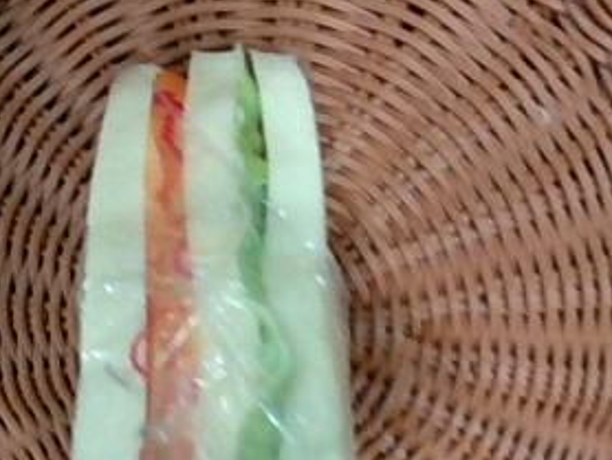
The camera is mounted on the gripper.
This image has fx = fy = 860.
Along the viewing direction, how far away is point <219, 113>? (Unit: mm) 196
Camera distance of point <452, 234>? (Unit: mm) 224
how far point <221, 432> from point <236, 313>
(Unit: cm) 2.5
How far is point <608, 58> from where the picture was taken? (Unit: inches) 8.5
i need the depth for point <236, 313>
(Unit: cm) 16.6
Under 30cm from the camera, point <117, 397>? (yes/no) yes
